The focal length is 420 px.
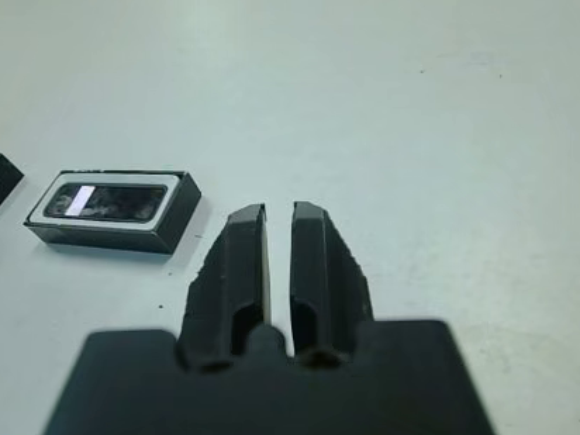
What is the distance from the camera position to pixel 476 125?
0.807 ft

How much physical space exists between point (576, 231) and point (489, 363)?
0.249ft

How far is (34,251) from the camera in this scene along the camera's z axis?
280mm

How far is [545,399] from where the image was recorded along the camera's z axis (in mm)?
152

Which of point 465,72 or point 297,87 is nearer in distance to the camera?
point 465,72

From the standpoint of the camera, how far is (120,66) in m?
0.426

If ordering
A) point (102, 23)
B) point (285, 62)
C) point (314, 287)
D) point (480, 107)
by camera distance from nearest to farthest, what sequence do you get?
point (314, 287) → point (480, 107) → point (285, 62) → point (102, 23)

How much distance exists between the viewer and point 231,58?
0.374 metres

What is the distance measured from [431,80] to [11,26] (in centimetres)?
64.6

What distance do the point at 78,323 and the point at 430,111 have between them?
0.798ft

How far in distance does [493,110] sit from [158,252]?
21.5cm

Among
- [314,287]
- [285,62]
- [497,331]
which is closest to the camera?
[314,287]

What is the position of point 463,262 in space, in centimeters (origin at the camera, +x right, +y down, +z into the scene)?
(8.0, 2.1, 19.4)

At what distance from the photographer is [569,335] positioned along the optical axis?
6.42 inches

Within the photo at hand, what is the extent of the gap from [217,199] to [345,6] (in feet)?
0.748

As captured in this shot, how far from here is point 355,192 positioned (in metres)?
0.238

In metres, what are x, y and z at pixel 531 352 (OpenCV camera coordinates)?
(0.093, 0.052, 0.163)

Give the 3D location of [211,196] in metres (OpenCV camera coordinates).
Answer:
(-0.050, -0.014, 0.268)

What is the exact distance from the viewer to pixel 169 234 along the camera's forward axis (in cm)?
24.3

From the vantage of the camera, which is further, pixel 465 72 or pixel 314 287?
pixel 465 72

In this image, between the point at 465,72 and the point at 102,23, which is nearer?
the point at 465,72

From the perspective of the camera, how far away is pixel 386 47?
0.321 m

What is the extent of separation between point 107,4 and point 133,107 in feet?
0.926
